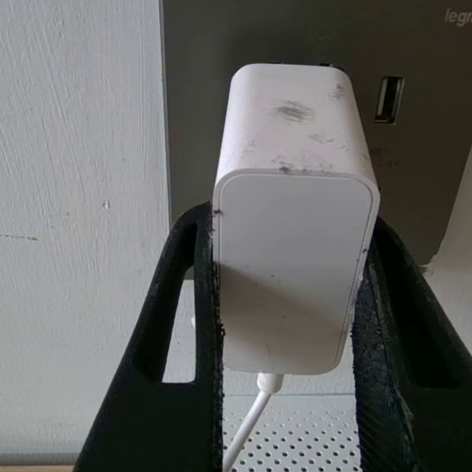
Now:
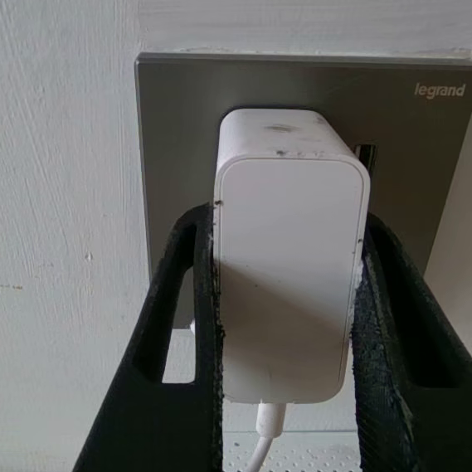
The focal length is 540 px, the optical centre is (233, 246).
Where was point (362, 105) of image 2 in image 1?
[390, 34]
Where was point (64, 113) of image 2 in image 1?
[83, 47]
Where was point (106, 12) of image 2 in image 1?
out of view
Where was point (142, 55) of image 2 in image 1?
out of view
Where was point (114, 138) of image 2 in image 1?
[135, 75]
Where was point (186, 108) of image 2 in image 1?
[210, 37]
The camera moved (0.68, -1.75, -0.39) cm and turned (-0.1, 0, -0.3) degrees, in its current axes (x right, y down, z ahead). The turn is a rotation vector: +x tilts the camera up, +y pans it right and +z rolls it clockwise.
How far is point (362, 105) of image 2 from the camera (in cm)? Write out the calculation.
In image 1: (390, 34)
Lens distortion: small
Without the rotation = (390, 34) rotated by (0.1, 0, 0.3) degrees = (391, 34)
Shift in y = 34 - 105 = -71 px
Pixels from centre = 34 - 246 = -212 px
Depth = (focal length × move down - pixels from centre × move ahead) / shift = (540 × (-1.75) - (-212) × (-0.39)) / (-71) = (-945 - 82.68) / (-71) = -1027.68 / (-71) = 14.5 cm
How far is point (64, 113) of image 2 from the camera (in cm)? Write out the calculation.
In image 1: (83, 47)
Lens distortion: small
Without the rotation = (83, 47) rotated by (0.1, 0, 0.3) degrees = (84, 45)
Shift in y = 45 - 113 = -68 px
Pixels from centre = 45 - 246 = -201 px
Depth = (focal length × move down - pixels from centre × move ahead) / shift = (540 × (-1.75) - (-201) × (-0.39)) / (-68) = (-945 - 78.39) / (-68) = -1023.39 / (-68) = 15.0 cm
